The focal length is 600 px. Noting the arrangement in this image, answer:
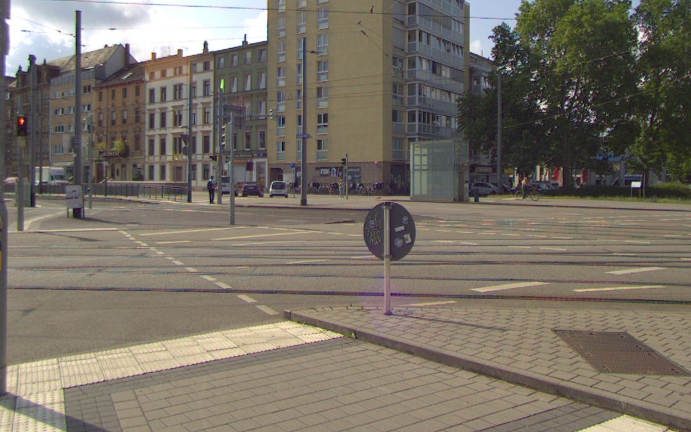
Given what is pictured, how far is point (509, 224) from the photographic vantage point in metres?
19.8

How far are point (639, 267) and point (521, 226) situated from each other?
8.49m

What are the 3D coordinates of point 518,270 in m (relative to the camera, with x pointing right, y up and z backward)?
(2.78, -0.83, -10.01)

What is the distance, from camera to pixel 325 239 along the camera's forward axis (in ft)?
46.3

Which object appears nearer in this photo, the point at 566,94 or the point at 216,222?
the point at 216,222

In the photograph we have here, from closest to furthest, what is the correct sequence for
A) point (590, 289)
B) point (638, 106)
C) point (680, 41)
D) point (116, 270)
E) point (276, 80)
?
1. point (590, 289)
2. point (116, 270)
3. point (680, 41)
4. point (638, 106)
5. point (276, 80)

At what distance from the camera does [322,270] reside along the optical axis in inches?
371

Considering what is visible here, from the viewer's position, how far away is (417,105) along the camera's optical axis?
62617 millimetres

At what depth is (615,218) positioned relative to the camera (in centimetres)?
2337

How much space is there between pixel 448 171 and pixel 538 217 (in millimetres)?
20622

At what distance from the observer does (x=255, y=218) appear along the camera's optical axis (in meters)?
19.9

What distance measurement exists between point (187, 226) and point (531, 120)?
48966 mm

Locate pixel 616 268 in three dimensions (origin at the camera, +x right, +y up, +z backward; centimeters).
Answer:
(445, -81, -1034)

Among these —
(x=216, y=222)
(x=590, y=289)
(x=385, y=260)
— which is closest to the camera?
(x=590, y=289)

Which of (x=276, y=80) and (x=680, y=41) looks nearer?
(x=680, y=41)

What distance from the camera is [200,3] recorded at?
6.22 feet

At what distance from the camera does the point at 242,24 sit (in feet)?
6.86

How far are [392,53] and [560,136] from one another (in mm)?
20772

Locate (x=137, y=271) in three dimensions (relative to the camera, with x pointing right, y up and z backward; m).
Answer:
(-3.16, -0.81, -8.95)

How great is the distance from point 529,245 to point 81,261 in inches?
363

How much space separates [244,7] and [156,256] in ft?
30.2

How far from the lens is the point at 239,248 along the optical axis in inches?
476

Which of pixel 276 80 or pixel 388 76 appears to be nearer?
pixel 388 76
